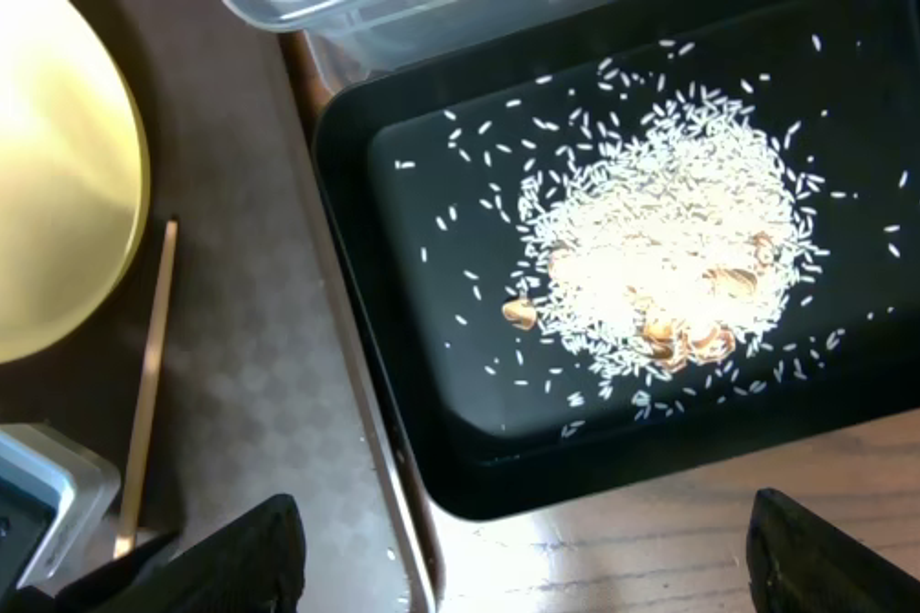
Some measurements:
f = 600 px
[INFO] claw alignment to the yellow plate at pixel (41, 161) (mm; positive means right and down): [-219, -28]
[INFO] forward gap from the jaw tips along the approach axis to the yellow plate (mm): 205
